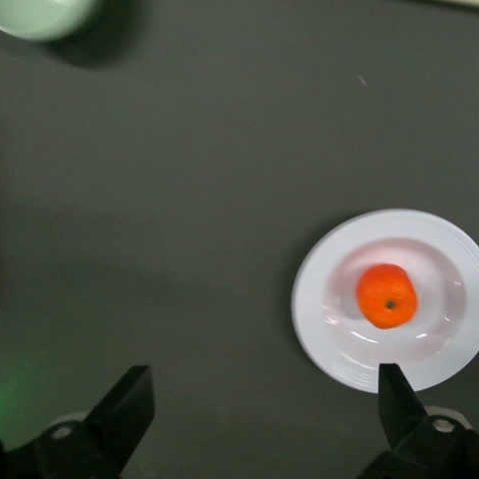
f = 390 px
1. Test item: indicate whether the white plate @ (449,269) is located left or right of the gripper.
Right
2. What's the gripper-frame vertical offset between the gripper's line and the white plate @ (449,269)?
1.2 centimetres up
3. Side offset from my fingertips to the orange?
10.5 centimetres to the right
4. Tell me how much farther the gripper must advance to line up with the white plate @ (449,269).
25.4 centimetres
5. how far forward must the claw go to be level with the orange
22.9 centimetres
